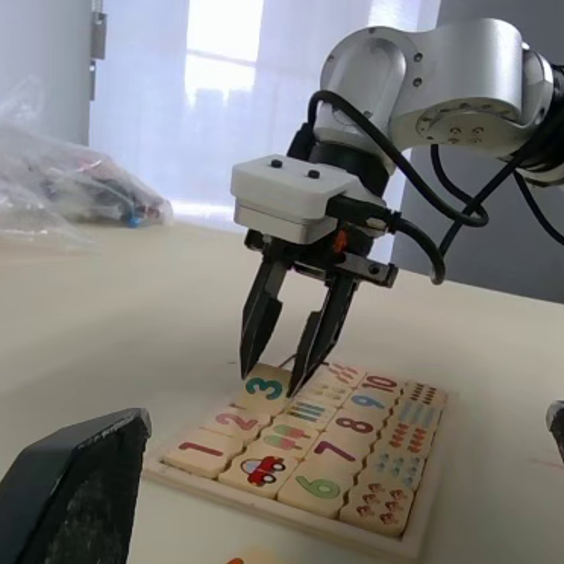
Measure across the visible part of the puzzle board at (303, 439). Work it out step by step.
Physical size ≈ 12.4 cm
Edge pixels: (212, 411), (440, 481)
Apparent size = √((440 − 212)² + (481 − 411)²) = 239 px
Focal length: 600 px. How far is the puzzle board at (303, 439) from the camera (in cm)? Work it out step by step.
Depth = focal length × physical size ÷ apparent size = 600 × 12.4 ÷ 239 = 31.1 cm
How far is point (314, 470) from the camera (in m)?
0.282
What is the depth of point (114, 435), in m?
0.085
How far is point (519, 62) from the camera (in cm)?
32.8
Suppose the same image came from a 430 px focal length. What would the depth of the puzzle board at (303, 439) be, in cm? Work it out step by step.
Depth = focal length × physical size ÷ apparent size = 430 × 12.4 ÷ 239 = 22.3 cm
